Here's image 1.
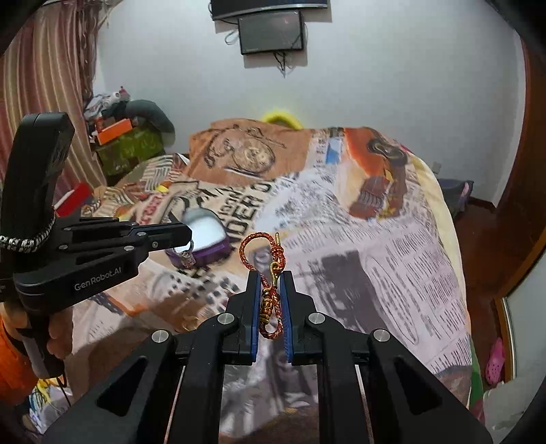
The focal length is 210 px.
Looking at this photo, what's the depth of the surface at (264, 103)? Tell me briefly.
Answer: Close to 1263 mm.
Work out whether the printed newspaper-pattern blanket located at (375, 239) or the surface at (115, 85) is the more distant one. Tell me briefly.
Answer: the surface at (115, 85)
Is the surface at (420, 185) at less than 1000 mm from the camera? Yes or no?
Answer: Yes.
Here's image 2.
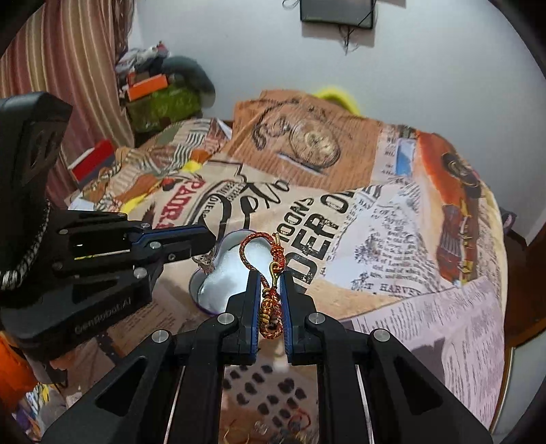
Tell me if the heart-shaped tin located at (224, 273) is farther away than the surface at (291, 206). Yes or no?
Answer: No.
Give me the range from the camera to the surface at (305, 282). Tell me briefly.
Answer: 223 mm from the camera.
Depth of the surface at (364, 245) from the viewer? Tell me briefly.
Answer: Depth: 242 mm.
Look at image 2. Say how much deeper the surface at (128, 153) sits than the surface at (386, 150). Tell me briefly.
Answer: Roughly 255 mm farther from the camera.
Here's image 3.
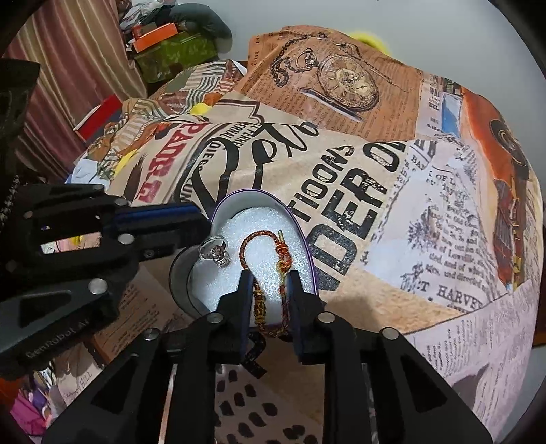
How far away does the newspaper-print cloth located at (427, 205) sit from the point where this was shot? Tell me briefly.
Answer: Somewhere near 156 mm.
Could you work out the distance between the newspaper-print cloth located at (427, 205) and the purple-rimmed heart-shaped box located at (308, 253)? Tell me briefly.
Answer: ~134 mm
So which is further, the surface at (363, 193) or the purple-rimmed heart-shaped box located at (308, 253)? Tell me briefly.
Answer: That would be the surface at (363, 193).
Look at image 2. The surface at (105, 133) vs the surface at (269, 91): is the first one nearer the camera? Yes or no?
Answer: No.
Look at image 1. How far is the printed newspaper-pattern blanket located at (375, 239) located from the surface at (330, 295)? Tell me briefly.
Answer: That's roughly 121 mm.
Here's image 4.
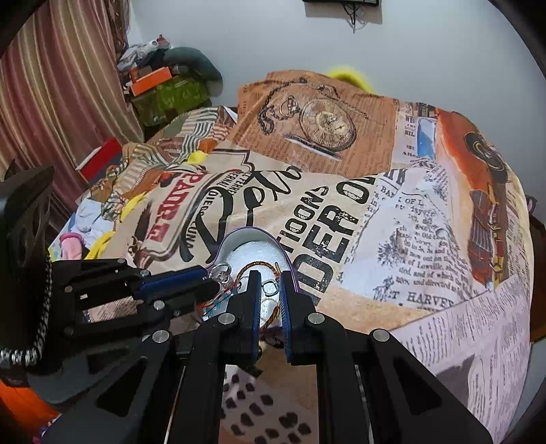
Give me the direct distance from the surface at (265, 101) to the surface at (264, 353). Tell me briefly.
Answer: Roughly 459 mm.
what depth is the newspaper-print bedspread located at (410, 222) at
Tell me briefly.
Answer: Maybe 202 mm.
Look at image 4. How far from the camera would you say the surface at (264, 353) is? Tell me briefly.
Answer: 155 mm.
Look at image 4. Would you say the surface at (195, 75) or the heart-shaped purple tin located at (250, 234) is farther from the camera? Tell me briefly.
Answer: The surface at (195, 75), I'd say.
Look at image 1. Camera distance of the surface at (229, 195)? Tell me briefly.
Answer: I'd say 399 mm.
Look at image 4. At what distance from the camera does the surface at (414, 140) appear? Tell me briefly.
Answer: It's roughly 394 mm from the lens.
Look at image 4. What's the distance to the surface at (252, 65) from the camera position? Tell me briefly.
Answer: That's 1108 mm.
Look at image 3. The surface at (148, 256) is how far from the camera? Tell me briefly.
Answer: Maybe 86 mm.
